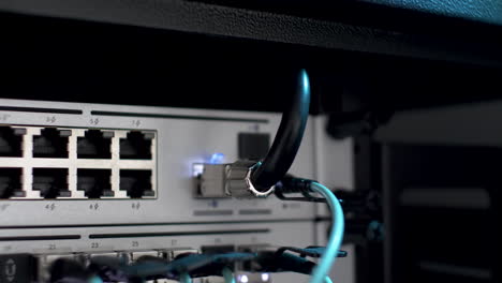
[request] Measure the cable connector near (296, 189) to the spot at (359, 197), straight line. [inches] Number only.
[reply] 1.9
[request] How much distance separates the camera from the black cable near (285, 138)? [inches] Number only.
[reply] 9.8
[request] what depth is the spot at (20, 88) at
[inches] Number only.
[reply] 10.9
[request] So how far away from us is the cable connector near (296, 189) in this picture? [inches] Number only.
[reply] 10.9
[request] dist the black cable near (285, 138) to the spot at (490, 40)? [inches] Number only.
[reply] 3.1
